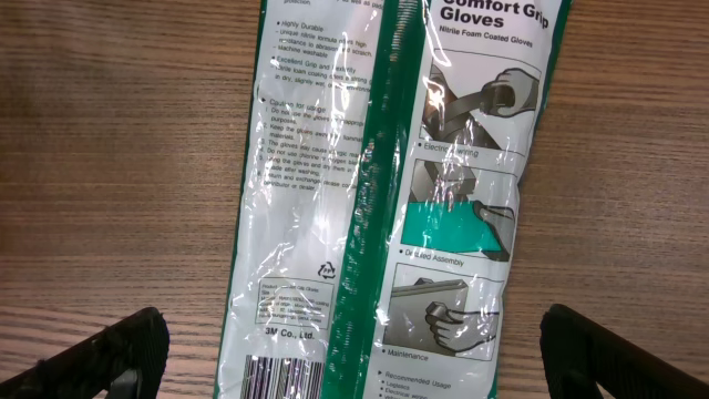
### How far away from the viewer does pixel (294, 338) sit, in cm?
17 cm

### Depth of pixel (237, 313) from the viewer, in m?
0.16 m

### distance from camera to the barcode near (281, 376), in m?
0.17 m

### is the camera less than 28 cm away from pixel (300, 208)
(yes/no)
yes

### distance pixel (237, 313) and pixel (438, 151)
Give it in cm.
12 cm

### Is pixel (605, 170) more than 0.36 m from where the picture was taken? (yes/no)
no

